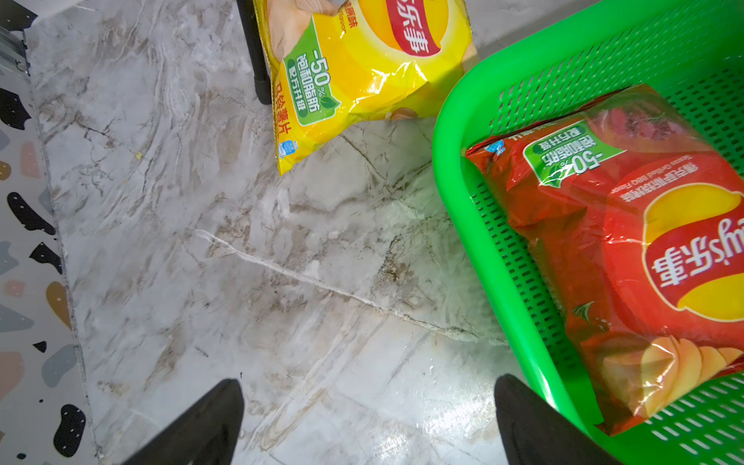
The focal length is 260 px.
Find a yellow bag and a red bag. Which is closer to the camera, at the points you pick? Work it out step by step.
Yellow bag: pixel (363, 72), depth ≈ 19.4 cm
Red bag: pixel (624, 241), depth ≈ 15.7 cm
Comparison: 15.7 < 19.4
Closer: red bag
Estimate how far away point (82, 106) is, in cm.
30.6
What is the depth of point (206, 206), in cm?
27.3
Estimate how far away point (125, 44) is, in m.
0.314
